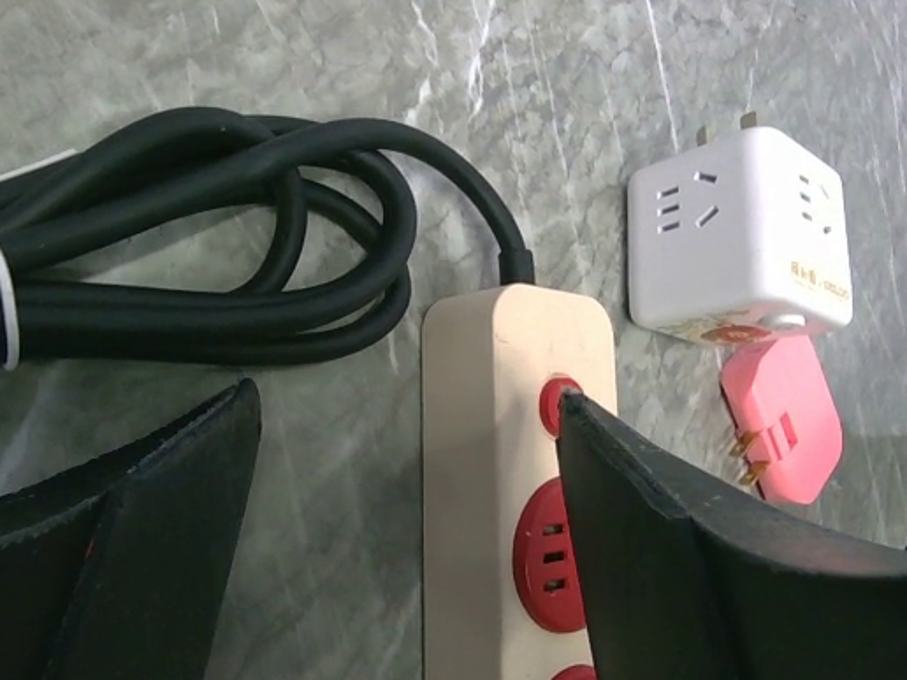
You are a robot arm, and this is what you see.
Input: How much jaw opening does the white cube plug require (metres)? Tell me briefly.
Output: Around 0.071 meters, I'd say.
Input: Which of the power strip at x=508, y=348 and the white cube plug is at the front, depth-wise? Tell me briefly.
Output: Closer: the power strip
